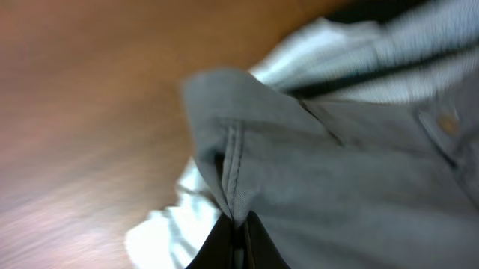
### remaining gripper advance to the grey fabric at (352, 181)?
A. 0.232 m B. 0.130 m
B.

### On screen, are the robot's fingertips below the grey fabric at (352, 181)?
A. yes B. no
A.

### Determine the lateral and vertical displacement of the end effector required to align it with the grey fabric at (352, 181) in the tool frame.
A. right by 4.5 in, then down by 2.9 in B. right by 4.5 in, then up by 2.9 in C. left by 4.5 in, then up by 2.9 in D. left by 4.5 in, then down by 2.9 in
A.

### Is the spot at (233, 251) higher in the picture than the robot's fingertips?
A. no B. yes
A.

